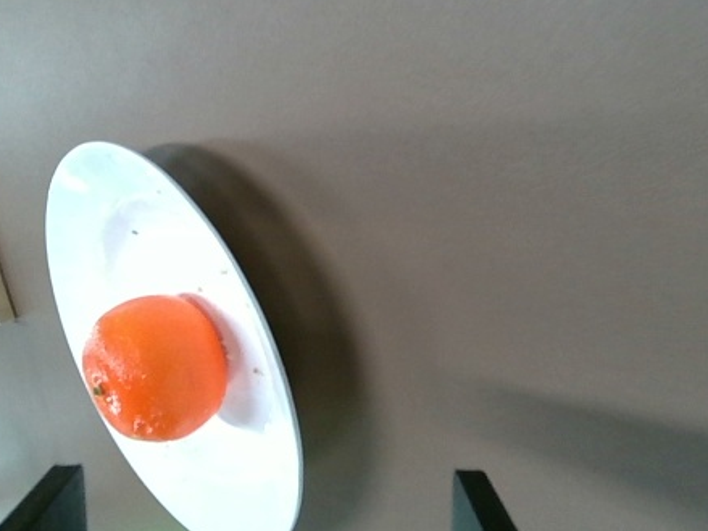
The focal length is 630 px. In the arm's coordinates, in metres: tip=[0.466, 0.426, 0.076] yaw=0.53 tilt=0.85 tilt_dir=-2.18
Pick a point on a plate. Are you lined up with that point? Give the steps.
Plate: pixel (207, 496)
Going straight down, the gripper lands at: (446, 361)
Gap right in the image ≈ -0.130 m
Gap up in the image ≈ -0.143 m
Image right, in the arm's axes = (cos(yaw), sin(yaw)) = (cos(0.53), sin(0.53)) = (0.863, 0.506)
Image up, in the arm's axes = (-sin(yaw), cos(yaw)) = (-0.506, 0.863)
Move = gap right × image right + gap up × image up = -0.130 × (0.863, 0.506) + (-0.143) × (-0.506, 0.863) = (-0.040, -0.189) m
Target = tip + move = (0.466, 0.426) + (-0.040, -0.189) = (0.426, 0.237) m
Distance to move = √((-0.040)² + (-0.189)²) = 0.193 m
Lined up (within 0.02 m)? 0.193 ≥ 0.02, so no
